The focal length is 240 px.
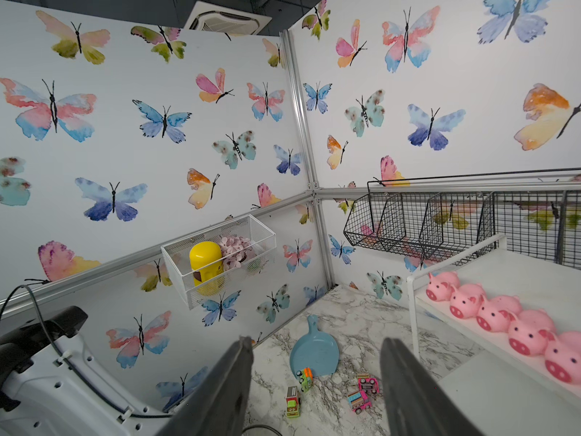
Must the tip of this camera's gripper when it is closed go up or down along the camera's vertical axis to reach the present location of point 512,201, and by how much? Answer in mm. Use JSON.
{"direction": "up", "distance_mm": 84}

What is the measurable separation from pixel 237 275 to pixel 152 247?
0.225 m

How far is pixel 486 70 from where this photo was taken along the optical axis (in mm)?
478

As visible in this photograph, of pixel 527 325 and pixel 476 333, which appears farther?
pixel 476 333

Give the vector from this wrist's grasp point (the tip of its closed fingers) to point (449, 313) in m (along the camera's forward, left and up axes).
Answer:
(0.191, -0.189, -0.060)

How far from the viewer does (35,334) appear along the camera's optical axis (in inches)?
11.92

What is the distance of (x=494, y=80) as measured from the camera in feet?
1.548

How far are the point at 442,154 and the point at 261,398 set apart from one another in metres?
0.745

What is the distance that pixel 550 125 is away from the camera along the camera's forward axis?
1.394 ft

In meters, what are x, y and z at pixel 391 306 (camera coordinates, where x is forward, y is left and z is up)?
(0.833, -0.358, -0.290)

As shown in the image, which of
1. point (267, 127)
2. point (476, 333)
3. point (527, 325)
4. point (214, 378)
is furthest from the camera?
point (267, 127)

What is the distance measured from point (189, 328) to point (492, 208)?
2.856ft

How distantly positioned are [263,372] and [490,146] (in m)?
0.798

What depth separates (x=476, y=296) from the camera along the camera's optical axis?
0.868 ft

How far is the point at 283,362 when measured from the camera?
0.730 m

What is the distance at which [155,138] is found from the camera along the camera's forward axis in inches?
27.71

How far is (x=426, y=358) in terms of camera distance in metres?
0.615

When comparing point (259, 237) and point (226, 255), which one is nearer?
point (226, 255)

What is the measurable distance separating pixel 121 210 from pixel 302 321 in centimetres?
63.7

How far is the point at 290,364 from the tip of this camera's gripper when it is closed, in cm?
69.6

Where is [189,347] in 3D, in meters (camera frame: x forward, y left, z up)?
(0.779, 0.305, -0.372)

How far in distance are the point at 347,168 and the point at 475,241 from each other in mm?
432

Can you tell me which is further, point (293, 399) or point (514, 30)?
point (293, 399)

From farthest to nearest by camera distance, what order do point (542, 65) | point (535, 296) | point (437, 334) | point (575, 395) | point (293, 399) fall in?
point (437, 334)
point (293, 399)
point (542, 65)
point (535, 296)
point (575, 395)

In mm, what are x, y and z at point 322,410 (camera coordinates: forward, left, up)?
(566, -78, -418)

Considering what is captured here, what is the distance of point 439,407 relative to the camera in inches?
2.39

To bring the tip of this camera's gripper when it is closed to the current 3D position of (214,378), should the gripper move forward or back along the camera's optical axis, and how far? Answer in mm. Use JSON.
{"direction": "back", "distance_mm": 18}
